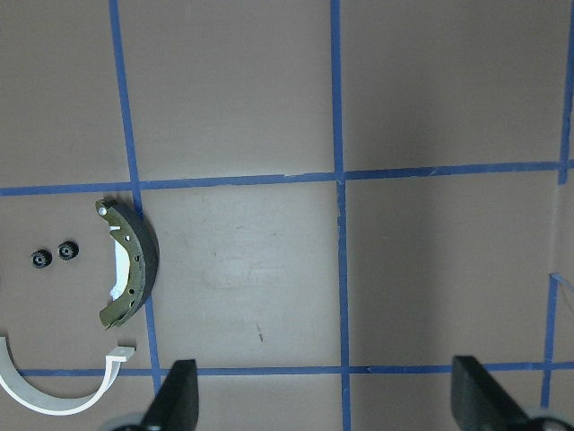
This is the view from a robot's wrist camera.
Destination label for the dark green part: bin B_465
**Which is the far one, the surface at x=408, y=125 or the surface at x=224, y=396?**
the surface at x=224, y=396

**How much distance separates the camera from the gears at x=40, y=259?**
0.511 m

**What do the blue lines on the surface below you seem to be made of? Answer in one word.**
Tape

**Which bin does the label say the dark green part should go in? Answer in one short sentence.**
It should go in bin B_465.

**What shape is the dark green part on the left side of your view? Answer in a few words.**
A curved crescent shape

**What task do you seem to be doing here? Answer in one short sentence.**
I seem to be picking up or sorting small parts on a marked-out surface.

